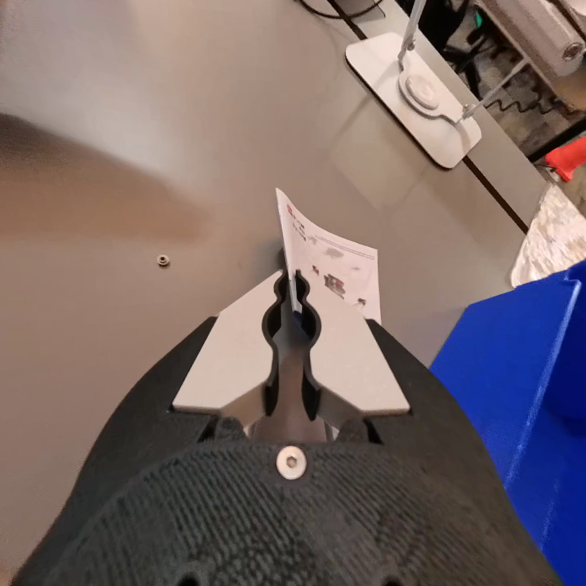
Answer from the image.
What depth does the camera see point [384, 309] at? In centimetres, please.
around 24.4cm
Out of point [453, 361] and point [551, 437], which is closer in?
point [453, 361]
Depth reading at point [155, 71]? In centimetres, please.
around 22.9cm
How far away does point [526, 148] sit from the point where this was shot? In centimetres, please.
around 209.8cm
